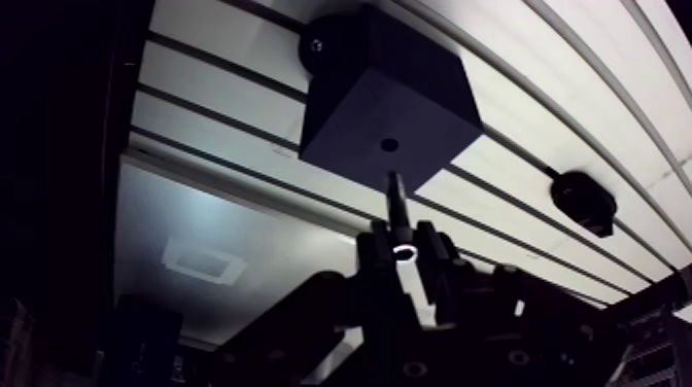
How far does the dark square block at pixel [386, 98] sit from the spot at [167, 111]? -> 189 mm
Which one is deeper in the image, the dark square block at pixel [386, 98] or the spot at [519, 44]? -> the spot at [519, 44]
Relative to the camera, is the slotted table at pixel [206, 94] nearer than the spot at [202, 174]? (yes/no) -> yes
